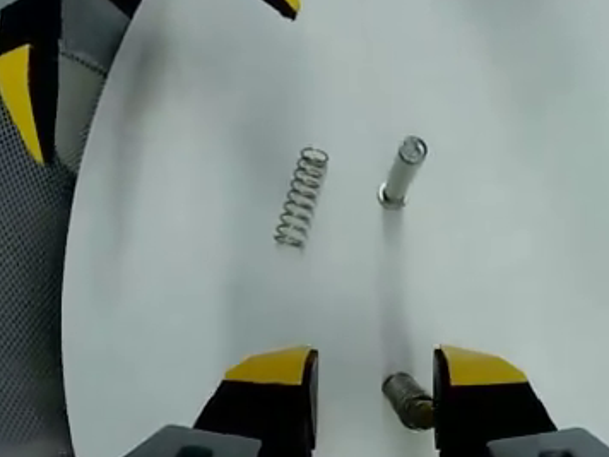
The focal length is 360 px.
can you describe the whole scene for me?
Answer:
a coiled metal spring and a shiny metal pin are on a smooth white surface, with a darker metal cylinder near the bottom. black and yellow gripper fingers reach in from the bottom edge, and more black and yellow pieces show at the top left. there's a grey mesh-like material along the left side.
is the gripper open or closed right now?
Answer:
it's open
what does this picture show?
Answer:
a few small metal parts, including a spring and a pin, on a white surface in front of black and yellow gripper fingers.
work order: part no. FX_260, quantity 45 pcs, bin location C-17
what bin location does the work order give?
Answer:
the bin location is C-17.
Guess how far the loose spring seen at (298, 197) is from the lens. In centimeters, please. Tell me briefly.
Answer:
19.3cm.
